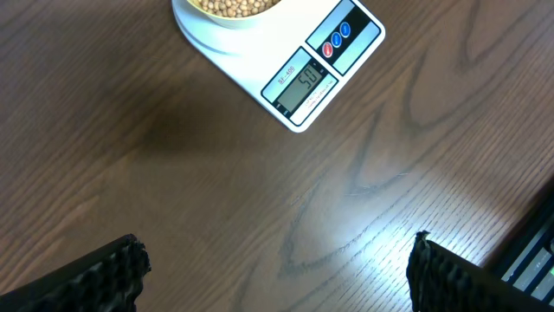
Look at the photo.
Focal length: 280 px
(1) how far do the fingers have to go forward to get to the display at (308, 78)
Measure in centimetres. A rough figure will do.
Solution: approx. 23 cm
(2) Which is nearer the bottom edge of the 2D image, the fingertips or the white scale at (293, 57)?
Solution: the fingertips
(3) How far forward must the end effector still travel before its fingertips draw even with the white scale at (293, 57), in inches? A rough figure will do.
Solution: approx. 9 in
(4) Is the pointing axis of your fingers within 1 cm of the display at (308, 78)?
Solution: no
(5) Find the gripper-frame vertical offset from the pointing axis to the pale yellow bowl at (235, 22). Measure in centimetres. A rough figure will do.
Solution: 7 cm up
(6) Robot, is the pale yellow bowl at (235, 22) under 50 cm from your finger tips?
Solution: yes
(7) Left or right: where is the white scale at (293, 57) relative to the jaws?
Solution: right
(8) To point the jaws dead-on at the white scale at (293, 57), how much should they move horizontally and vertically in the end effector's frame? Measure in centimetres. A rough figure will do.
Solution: 1 cm right and 4 cm up
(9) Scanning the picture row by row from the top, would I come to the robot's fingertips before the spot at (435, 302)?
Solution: yes
